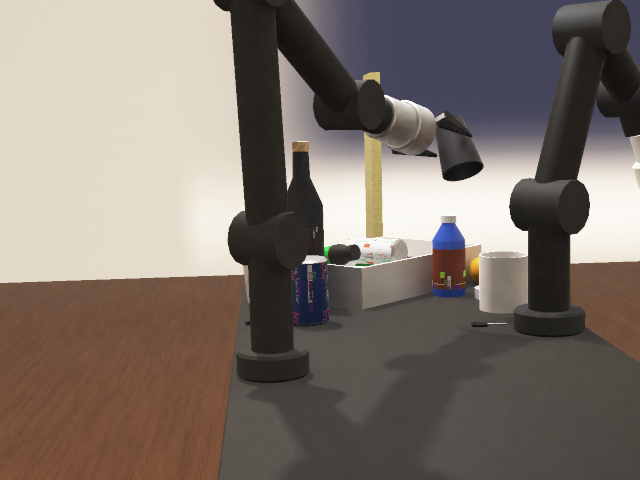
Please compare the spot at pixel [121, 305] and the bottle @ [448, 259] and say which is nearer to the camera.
the bottle @ [448, 259]
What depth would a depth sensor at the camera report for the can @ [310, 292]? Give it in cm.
165 centimetres
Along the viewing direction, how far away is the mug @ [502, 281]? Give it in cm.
172 centimetres
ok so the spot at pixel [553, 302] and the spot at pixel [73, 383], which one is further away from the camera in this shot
the spot at pixel [73, 383]
